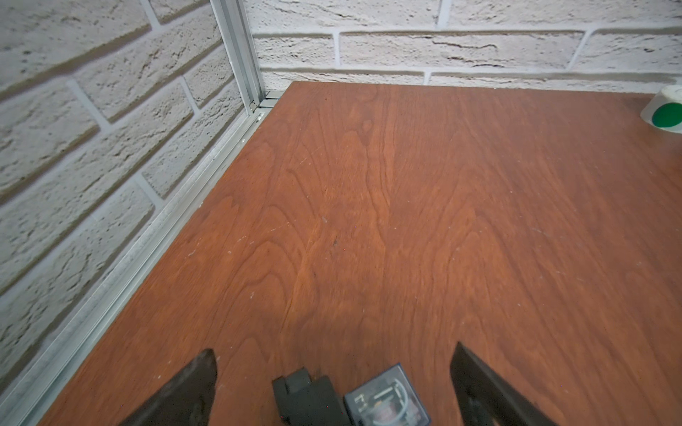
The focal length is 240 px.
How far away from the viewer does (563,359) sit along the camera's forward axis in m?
0.143

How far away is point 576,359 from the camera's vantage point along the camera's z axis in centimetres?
14.3

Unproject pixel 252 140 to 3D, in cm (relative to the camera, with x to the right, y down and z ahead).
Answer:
(-11.0, -10.0, 31.6)

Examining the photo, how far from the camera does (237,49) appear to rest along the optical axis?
1.240ft

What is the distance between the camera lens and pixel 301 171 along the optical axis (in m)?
0.270

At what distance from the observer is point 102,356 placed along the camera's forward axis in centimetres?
16.3

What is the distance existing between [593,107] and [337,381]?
43.5 cm

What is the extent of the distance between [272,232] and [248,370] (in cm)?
10.4

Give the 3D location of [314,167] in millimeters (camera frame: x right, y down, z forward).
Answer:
(-24, -56, 272)

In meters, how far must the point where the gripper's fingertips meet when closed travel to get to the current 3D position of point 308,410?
0.045

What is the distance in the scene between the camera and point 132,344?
0.167 m

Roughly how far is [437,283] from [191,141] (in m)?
0.349

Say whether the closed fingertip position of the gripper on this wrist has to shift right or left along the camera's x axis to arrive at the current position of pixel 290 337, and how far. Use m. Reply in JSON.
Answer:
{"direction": "left", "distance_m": 0.030}

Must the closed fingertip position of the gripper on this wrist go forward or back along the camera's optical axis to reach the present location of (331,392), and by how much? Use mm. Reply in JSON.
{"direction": "forward", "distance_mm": 27}

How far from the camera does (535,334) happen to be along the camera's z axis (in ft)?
0.500

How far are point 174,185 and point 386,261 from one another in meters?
0.289

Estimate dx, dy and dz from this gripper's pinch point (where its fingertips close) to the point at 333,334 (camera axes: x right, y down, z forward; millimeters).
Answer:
(-1, 20, 66)

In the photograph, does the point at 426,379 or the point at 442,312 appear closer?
the point at 426,379

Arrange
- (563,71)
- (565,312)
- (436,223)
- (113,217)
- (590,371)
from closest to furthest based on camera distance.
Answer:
(590,371)
(565,312)
(436,223)
(113,217)
(563,71)

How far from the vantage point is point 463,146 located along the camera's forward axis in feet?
0.910

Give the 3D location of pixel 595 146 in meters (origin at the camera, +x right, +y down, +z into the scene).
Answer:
(0.286, -0.077, 0.262)

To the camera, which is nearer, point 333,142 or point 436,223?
point 436,223

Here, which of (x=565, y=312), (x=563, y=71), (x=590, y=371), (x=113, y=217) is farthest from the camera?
(x=563, y=71)

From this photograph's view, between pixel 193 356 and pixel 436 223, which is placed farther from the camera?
pixel 436 223

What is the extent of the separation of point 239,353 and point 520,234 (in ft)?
0.766

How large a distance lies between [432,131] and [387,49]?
0.157 m

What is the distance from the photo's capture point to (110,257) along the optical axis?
247mm
